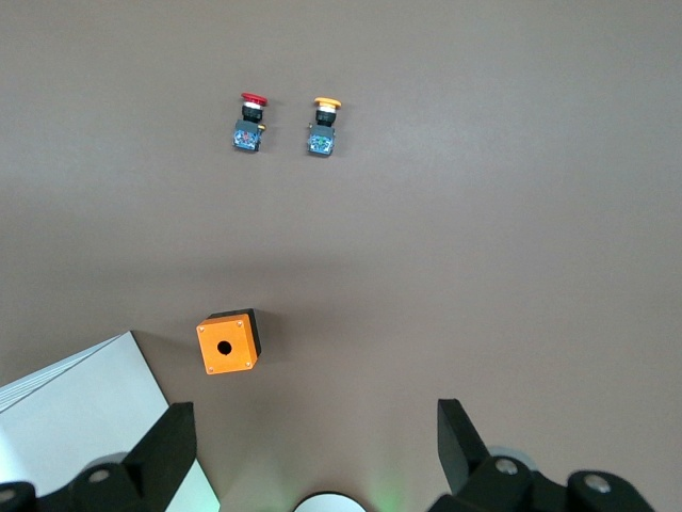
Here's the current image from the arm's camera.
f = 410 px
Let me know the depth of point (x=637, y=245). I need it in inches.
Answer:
24.7 inches
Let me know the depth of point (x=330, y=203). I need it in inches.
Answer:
24.9 inches
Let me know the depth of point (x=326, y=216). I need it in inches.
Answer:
25.0 inches
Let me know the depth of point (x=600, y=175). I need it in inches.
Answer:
24.1 inches
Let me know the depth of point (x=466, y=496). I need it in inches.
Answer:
3.6 inches
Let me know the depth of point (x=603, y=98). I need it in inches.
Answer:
23.4 inches
